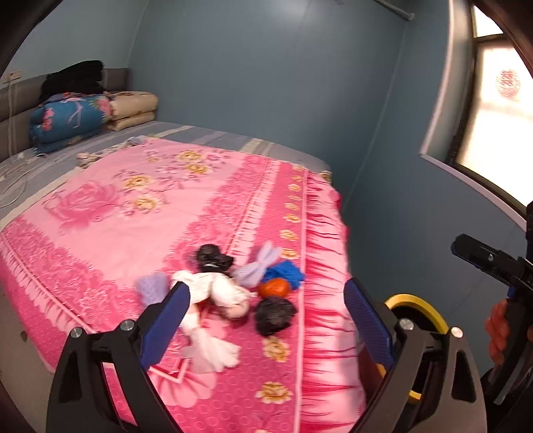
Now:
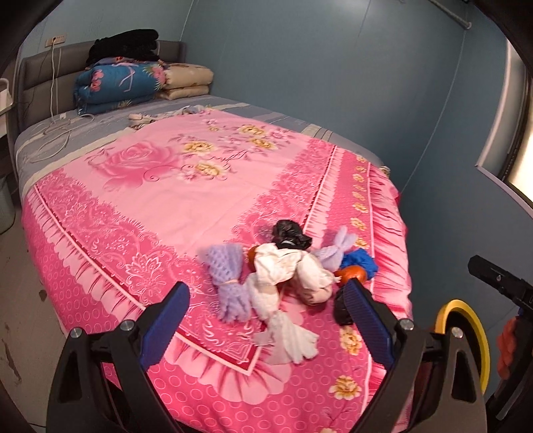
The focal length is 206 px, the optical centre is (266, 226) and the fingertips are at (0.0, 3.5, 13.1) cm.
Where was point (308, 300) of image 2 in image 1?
[226, 316]
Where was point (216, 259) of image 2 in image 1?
[144, 288]
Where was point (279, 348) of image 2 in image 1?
[202, 359]
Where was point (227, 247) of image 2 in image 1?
[154, 277]
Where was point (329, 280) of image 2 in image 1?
[244, 296]
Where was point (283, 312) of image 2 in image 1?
[203, 328]
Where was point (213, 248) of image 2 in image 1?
[144, 279]
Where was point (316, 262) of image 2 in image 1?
[229, 282]
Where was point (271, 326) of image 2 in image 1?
[193, 341]
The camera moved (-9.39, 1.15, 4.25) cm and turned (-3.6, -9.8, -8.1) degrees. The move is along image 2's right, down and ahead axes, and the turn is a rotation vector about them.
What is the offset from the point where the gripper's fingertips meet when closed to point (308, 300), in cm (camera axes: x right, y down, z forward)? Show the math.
Same point in image 1: (226, 316)
Lens distortion: too large to triangulate
Estimated depth ≈ 29.0 cm
Right of the camera ≈ 6.3 cm
Down from the camera ≈ 11.1 cm
From the fingertips = (right, down, depth) - fingertips = (6.3, 11.1, 29.0) - (0.0, 3.5, 13.1) = (6.3, 7.6, 15.9) cm
Would the fingertips close on that exact spot? no
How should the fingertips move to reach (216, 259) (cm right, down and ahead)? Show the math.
Same point in image 1: (144, 288)
Lens distortion: too large to triangulate
Estimated depth ≈ 30.3 cm
Right of the camera ≈ -7.7 cm
Down from the camera ≈ 5.0 cm
From the fingertips = (right, down, depth) - fingertips = (-7.7, 5.0, 30.3) - (0.0, 3.5, 13.1) = (-7.7, 1.5, 17.2) cm
Would the fingertips close on that exact spot? no
